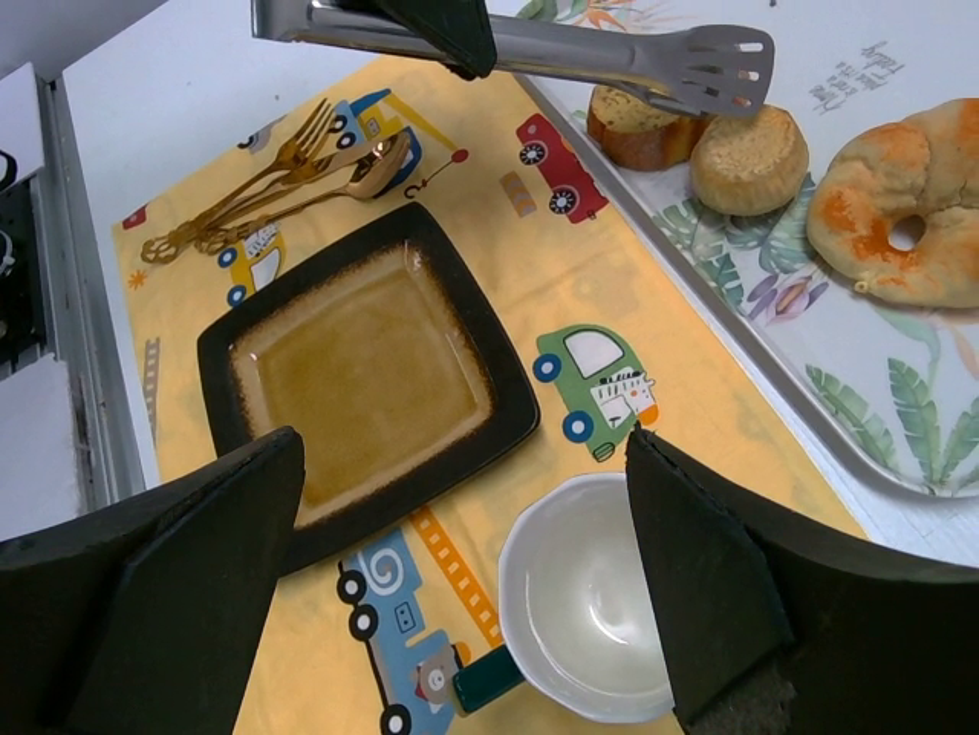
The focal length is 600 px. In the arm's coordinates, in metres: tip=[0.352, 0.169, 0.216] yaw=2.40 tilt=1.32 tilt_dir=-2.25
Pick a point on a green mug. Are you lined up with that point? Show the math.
Green mug: pixel (589, 620)
Where the gripper would land if lowered vertically: (532, 513)
Gap right in the picture ≈ 0.016 m
Gap up in the picture ≈ -0.037 m
Picture right, in the arm's axes = (cos(yaw), sin(yaw)) = (cos(2.40), sin(2.40)) = (-0.737, 0.675)
Picture up, in the arm's axes = (-sin(yaw), cos(yaw)) = (-0.675, -0.737)
Move = gap right · picture right + gap up · picture up = 0.016 · (-0.737, 0.675) + (-0.037) · (-0.675, -0.737) = (0.013, 0.038) m
New position = tip + move = (0.352, 0.169) + (0.013, 0.038) = (0.365, 0.207) m
Length of the move = √(0.013² + 0.038²) = 0.040 m
Lined up (within 0.02 m)? 0.040 ≥ 0.02, so no
